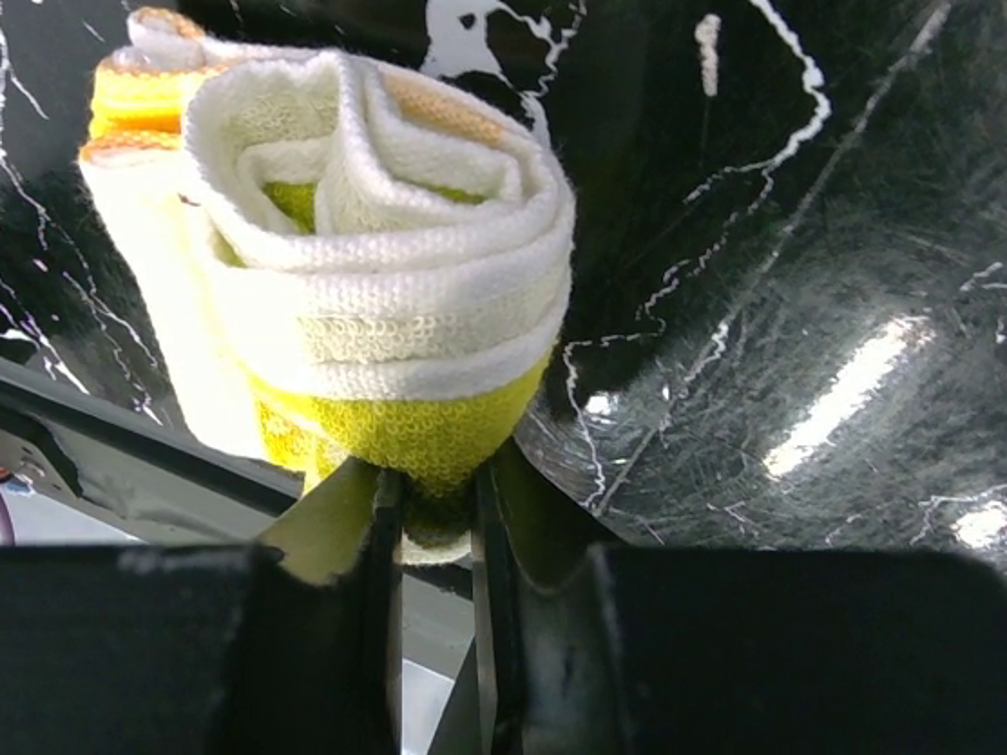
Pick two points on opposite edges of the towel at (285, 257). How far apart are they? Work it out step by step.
Real size ~ 8.3 cm
Opposite edges: (81, 165), (540, 374)
Size in pixels = sqrt((540 - 81)**2 + (374 - 165)**2) = 504 px
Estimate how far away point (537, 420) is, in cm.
17.4
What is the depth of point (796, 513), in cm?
16.3
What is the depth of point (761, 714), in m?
0.029
